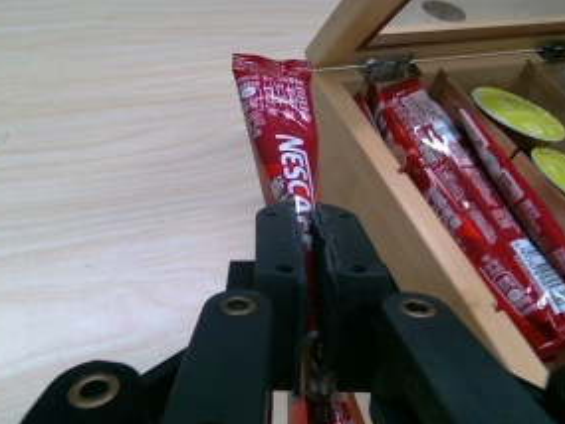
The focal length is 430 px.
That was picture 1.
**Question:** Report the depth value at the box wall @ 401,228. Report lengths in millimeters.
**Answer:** about 185 mm

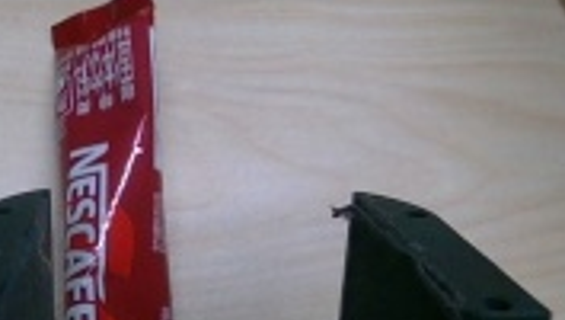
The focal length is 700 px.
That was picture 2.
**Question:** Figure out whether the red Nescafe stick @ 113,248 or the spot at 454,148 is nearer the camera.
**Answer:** the red Nescafe stick @ 113,248

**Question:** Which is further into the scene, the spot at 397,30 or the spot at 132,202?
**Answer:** the spot at 397,30

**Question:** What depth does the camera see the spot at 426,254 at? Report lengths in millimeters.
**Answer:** about 86 mm

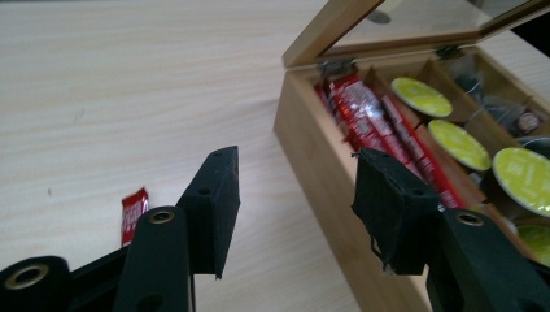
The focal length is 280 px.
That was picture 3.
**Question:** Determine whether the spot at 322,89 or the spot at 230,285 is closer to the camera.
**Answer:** the spot at 230,285

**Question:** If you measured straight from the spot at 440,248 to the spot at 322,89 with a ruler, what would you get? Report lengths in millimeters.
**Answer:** about 184 mm

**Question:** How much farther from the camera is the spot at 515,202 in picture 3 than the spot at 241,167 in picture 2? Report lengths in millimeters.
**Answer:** 25 mm

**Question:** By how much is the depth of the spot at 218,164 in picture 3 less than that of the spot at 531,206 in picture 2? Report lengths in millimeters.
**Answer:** 88 mm

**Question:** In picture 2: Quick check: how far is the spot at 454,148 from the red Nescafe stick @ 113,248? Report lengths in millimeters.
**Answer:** about 93 mm

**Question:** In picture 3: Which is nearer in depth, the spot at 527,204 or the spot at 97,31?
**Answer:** the spot at 527,204

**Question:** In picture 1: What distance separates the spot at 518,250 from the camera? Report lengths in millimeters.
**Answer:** about 187 mm

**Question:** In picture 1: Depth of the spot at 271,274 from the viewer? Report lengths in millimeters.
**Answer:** about 77 mm

